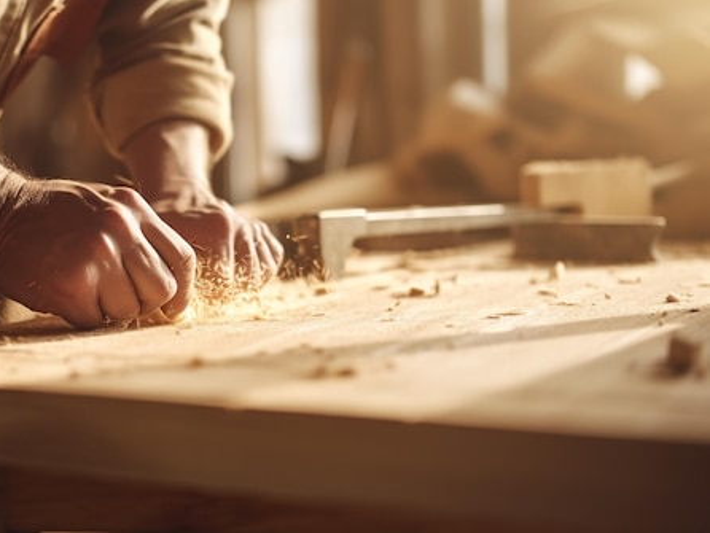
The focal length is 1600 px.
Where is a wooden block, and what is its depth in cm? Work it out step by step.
Pixel: (589, 185)
Opposite edges: (521, 183), (650, 188)
Size in the image = √((650 - 521)² + (188 - 183)²) = 129 px
Real size ≈ 12.0 cm
Distance = focal length · real size / size in the image = 1600 · 12.0 / 129 = 148.8 cm
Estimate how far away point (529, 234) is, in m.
1.404
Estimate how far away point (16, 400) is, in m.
0.788
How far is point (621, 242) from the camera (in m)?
1.325
